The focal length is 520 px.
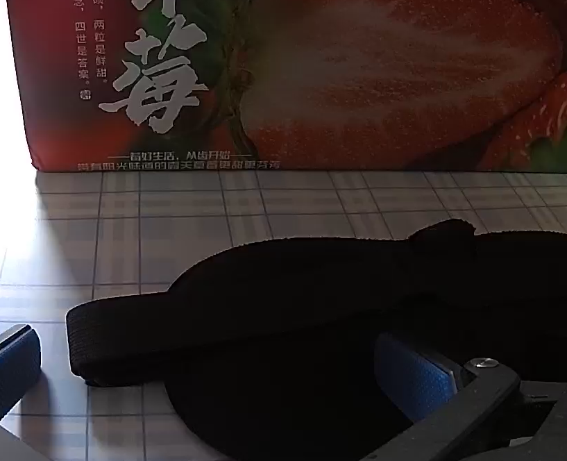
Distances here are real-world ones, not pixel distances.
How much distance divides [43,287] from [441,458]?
0.475ft

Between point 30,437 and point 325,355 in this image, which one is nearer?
point 30,437

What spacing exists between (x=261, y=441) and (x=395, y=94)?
151 millimetres

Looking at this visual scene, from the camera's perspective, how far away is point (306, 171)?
238 mm

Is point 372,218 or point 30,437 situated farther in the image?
point 372,218

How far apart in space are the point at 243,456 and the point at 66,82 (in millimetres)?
148

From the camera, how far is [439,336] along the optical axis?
0.166 meters

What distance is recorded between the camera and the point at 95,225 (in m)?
0.194

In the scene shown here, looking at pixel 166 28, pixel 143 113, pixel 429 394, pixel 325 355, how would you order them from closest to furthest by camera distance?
pixel 429 394 < pixel 325 355 < pixel 166 28 < pixel 143 113

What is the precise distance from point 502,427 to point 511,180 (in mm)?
202

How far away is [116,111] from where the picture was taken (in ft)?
0.641

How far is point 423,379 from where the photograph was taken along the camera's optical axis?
0.376ft

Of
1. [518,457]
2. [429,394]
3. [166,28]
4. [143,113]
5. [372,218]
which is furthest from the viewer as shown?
[372,218]

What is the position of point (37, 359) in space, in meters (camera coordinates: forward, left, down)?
(0.137, 0.071, 0.039)

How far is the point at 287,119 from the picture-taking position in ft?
0.705

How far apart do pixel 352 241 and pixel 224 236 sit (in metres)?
0.050

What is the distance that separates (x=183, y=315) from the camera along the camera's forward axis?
149 millimetres

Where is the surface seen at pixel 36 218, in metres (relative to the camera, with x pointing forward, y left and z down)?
(0.190, 0.098, -0.004)

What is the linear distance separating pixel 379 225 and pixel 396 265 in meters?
0.046

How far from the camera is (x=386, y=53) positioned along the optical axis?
201mm

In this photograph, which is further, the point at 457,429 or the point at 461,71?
the point at 461,71

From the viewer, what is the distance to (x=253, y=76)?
198mm

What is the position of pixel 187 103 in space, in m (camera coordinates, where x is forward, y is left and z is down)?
(0.199, 0.037, -0.051)
